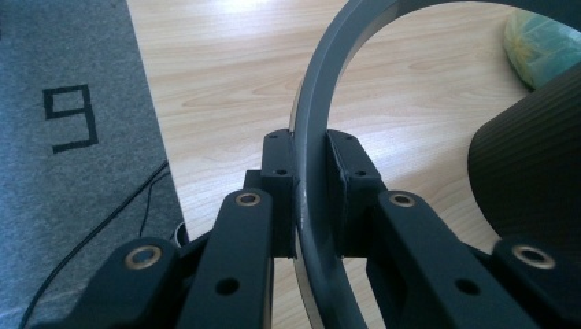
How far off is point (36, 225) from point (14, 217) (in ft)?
0.18

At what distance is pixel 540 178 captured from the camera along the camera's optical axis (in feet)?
0.88

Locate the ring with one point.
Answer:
(343, 62)

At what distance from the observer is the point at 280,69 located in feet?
1.14

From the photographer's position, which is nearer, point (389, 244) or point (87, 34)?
point (389, 244)

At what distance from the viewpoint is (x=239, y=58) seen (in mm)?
340

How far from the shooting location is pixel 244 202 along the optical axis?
78 millimetres

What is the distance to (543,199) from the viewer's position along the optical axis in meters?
0.27

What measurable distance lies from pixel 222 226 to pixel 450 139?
37.1cm

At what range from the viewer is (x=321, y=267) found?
0.09 meters

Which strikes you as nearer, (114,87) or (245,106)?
(245,106)

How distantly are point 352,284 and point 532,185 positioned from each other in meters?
0.19

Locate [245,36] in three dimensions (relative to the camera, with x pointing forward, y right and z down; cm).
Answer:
(35.3, -5.1, -15.2)

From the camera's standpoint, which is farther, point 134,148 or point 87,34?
point 87,34

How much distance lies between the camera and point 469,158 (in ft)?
1.16

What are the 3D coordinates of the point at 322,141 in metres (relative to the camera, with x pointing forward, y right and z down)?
(0.104, 0.012, -0.008)

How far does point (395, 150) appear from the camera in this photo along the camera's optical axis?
0.34m

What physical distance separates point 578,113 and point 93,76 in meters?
1.13
